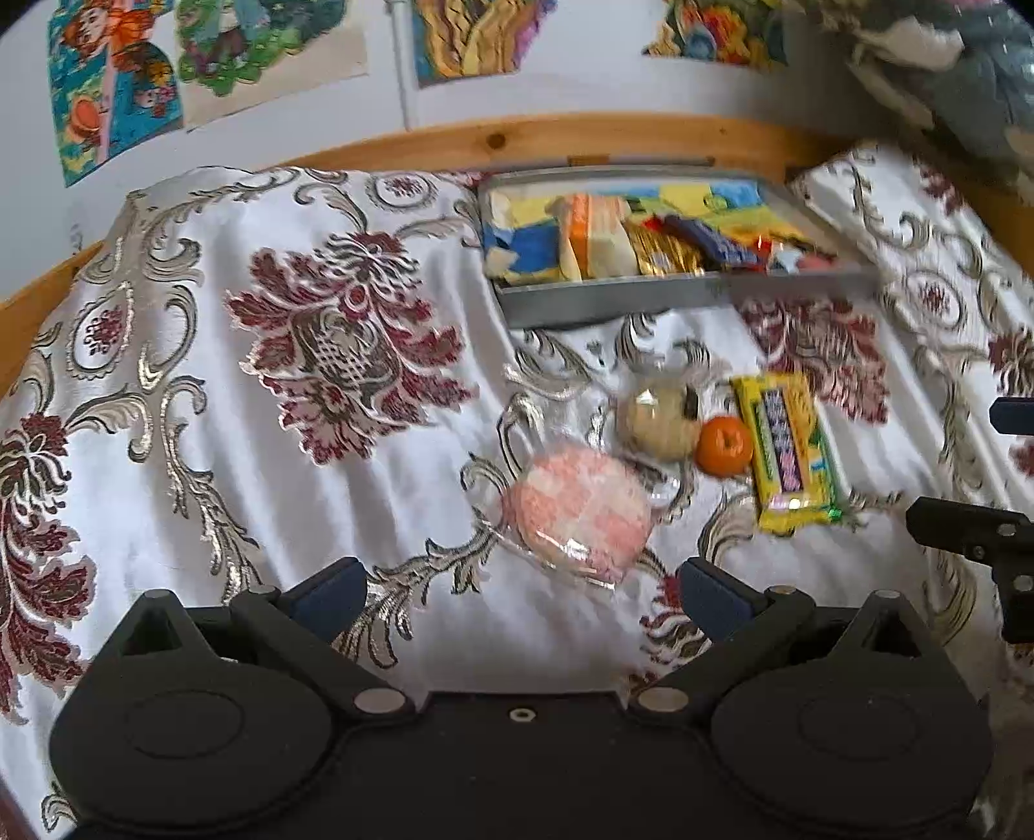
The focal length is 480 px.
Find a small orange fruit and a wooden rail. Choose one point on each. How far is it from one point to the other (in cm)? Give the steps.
Small orange fruit: at (724, 446), depth ≈ 26.2 cm
Wooden rail: at (582, 139), depth ≈ 46.9 cm
Difference across the image ≈ 35.2 cm
Depth difference = 46.9 - 26.2 = 20.7 cm
Total distance = √(difference across the image² + depth difference²) = √(35.2² + 20.7²) = 40.8 cm
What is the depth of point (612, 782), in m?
0.045
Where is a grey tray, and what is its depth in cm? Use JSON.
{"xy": [614, 301], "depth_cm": 33.7}
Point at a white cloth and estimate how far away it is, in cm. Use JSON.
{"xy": [272, 466], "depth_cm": 21.6}
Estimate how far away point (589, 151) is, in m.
0.478
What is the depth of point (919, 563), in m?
0.204
